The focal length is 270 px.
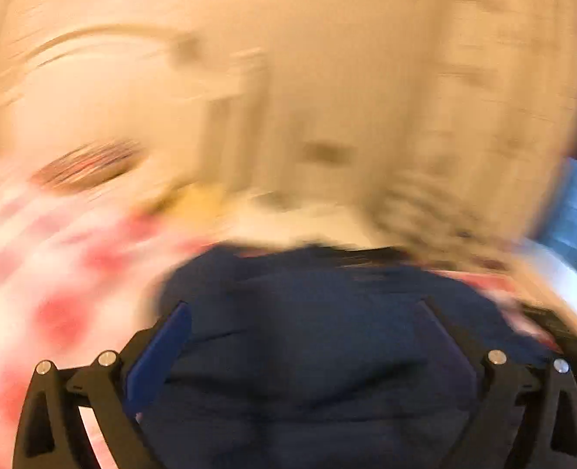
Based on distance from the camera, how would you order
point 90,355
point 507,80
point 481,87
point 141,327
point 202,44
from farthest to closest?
point 202,44 → point 481,87 → point 507,80 → point 141,327 → point 90,355

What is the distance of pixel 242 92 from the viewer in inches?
34.14

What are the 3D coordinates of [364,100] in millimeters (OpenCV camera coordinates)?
(304, -540, 959)

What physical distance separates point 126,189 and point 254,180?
0.523 m

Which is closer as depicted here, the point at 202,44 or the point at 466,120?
the point at 466,120

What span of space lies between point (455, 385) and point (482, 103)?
945 millimetres

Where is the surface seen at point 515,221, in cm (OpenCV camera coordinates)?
(53.6, -2.7, 46.8)

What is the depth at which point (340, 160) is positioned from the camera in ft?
3.529

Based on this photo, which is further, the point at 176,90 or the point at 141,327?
the point at 176,90

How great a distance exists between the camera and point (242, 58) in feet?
2.636

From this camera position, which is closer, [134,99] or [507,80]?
[507,80]

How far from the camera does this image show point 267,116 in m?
0.967

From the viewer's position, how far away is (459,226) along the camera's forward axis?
70.2cm

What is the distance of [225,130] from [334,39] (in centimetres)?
55.9

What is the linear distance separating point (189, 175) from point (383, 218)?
878 millimetres

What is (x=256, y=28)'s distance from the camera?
2.597ft

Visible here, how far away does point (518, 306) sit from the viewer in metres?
0.416

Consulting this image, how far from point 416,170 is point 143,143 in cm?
104.5

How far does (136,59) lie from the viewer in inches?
29.66

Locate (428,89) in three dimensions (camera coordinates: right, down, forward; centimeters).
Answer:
(60.7, -63.2, 93.0)

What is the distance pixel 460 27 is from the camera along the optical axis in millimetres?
611

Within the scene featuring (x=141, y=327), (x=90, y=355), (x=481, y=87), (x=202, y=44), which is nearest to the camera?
(x=90, y=355)

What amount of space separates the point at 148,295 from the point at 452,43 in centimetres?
114.5
